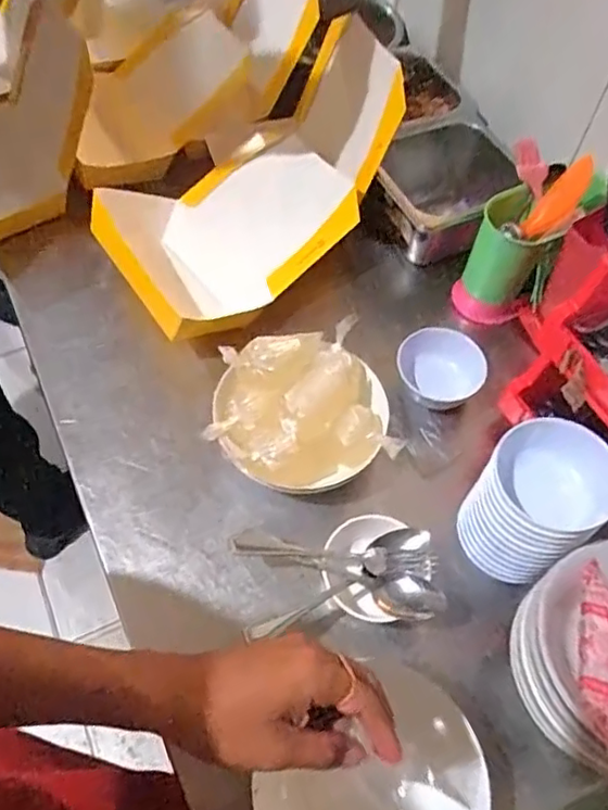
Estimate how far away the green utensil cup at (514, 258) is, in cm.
75.0
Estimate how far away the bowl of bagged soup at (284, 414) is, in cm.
63.9
